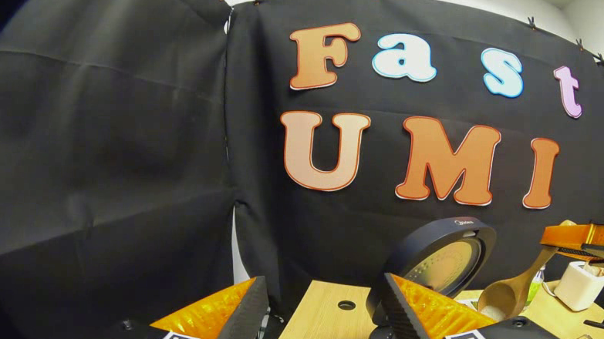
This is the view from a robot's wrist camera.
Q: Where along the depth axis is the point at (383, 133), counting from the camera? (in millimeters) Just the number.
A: 800
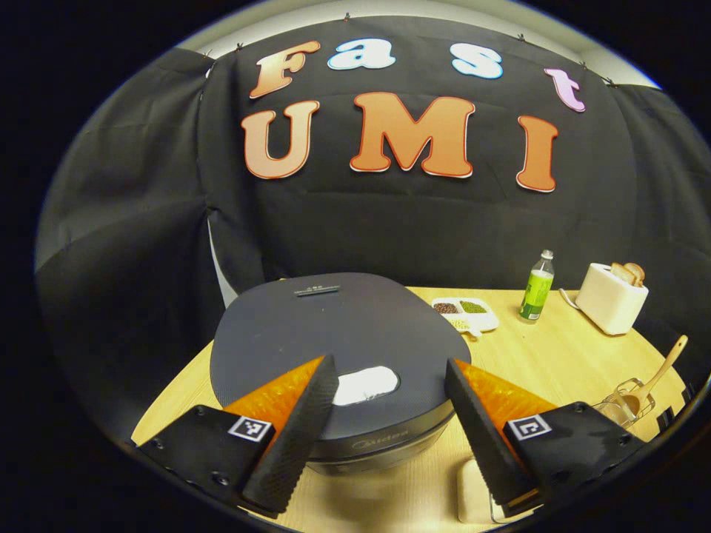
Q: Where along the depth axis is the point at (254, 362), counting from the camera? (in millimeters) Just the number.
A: 153
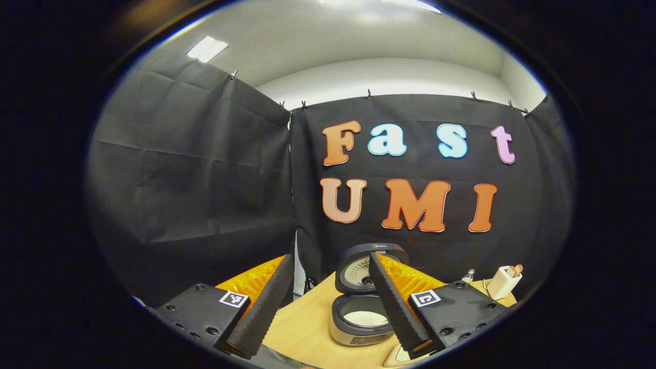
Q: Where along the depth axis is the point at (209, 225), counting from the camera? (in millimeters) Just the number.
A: 599
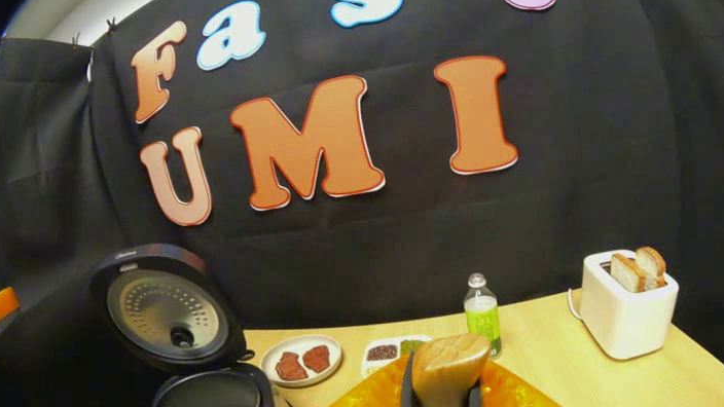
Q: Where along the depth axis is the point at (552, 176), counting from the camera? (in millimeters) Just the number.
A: 670
